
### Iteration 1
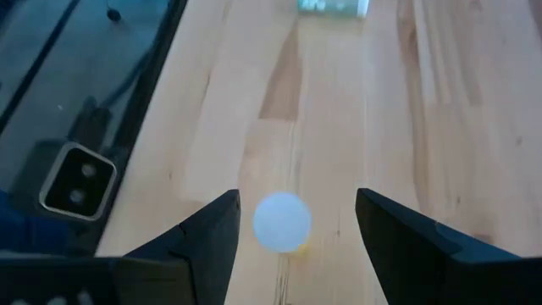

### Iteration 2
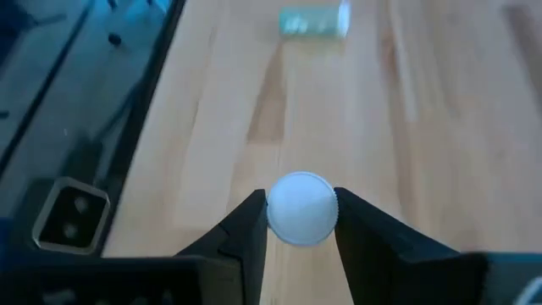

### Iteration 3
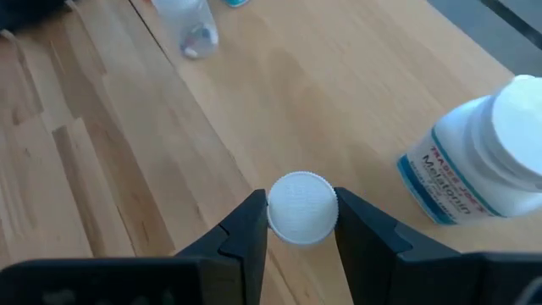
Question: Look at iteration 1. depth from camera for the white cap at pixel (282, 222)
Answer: ~12.5 centimeters

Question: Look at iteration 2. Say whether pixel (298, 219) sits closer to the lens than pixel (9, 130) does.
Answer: yes

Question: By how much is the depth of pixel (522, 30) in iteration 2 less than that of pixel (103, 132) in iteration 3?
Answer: 14.2 centimeters

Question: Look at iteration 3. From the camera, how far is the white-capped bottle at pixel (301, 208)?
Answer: ~9.7 centimeters

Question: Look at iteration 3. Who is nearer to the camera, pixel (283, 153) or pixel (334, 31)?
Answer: pixel (283, 153)

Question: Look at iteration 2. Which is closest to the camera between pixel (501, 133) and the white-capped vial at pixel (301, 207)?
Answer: the white-capped vial at pixel (301, 207)

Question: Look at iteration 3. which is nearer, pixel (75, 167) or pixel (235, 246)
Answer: pixel (235, 246)

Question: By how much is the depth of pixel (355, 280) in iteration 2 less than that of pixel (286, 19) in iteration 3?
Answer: 14.4 centimeters

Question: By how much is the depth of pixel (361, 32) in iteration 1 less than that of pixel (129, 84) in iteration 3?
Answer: 14.7 centimeters

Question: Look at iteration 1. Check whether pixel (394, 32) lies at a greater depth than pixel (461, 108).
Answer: yes

